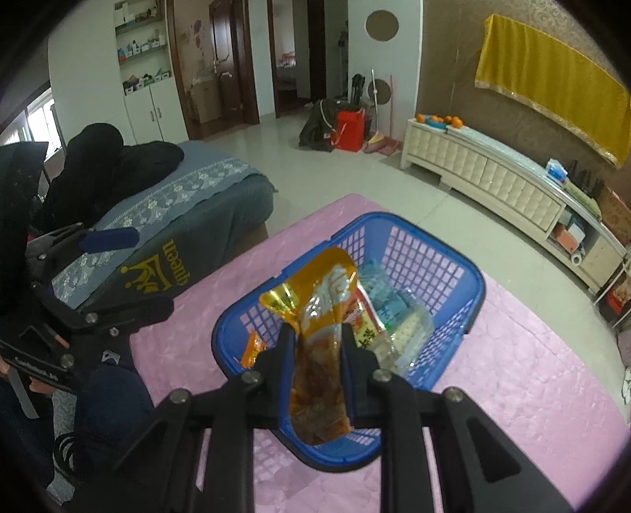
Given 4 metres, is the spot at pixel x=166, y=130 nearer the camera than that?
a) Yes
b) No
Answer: a)
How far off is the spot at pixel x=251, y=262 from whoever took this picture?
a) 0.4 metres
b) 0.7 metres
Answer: a)
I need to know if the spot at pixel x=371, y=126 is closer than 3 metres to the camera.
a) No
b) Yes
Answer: b)
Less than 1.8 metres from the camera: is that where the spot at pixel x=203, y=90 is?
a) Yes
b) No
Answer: b)
